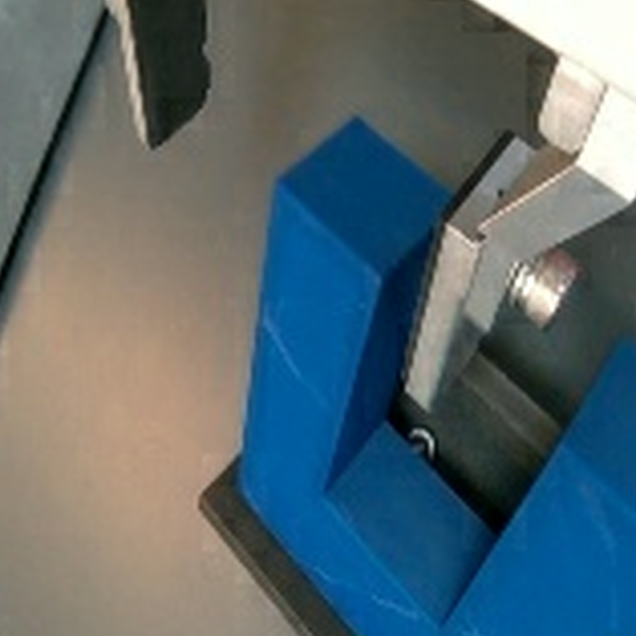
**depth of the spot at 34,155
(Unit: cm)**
28.0

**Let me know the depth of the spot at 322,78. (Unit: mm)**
238

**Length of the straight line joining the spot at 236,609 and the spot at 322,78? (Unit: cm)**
15.6

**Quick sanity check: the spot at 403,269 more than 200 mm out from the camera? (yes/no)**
no

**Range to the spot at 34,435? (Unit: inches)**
11.3

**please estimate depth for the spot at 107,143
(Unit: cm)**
27.6

